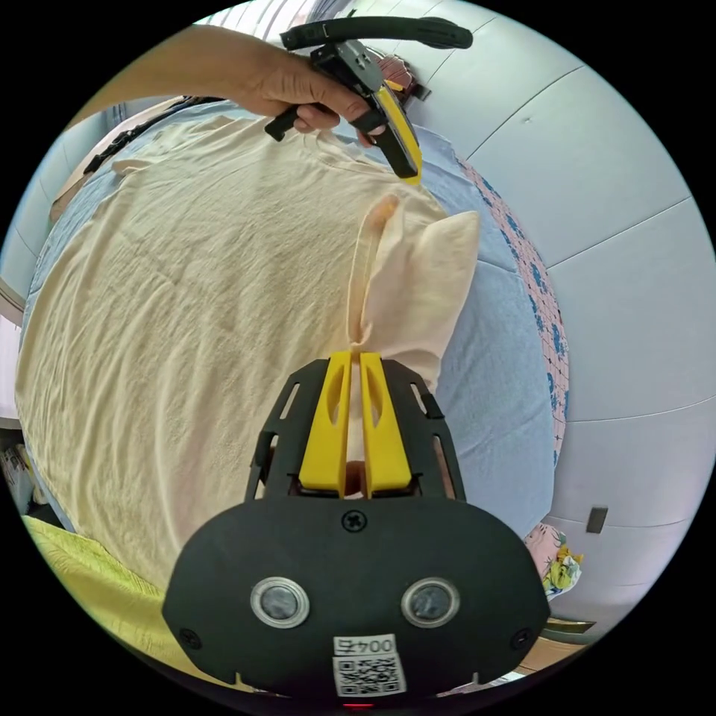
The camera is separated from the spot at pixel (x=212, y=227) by 17 centimeters.
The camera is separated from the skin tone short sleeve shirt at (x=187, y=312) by 15 centimeters.
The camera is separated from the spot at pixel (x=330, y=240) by 21 centimeters.
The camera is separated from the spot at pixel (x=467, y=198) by 37 centimeters.
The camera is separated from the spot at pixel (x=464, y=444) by 23 centimeters.
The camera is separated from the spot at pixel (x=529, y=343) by 34 centimeters.
